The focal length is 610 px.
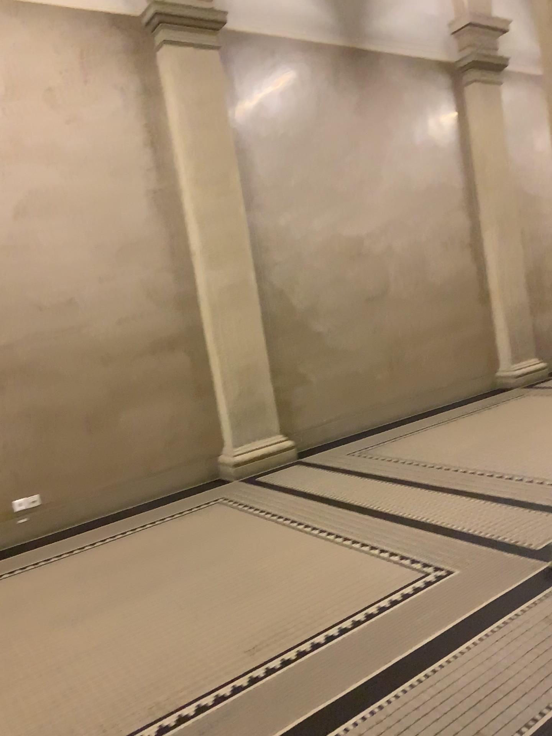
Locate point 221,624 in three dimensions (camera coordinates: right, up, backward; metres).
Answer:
(-0.25, -1.26, -2.93)

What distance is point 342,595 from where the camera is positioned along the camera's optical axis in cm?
303

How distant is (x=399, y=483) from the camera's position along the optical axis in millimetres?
4648

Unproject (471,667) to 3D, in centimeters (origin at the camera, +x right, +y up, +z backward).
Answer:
(73, -114, -227)

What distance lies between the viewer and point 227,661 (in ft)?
8.46

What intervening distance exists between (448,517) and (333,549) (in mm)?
771

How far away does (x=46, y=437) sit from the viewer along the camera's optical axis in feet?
16.1

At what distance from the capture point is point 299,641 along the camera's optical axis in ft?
8.71

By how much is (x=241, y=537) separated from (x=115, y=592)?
2.99ft

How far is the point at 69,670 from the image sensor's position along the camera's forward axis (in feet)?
8.95

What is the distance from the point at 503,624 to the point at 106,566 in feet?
8.20

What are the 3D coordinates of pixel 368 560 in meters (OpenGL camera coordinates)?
(0.52, -1.12, -3.42)

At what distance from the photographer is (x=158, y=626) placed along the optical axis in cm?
301

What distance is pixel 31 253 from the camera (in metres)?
4.89

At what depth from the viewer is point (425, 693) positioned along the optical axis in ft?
7.17
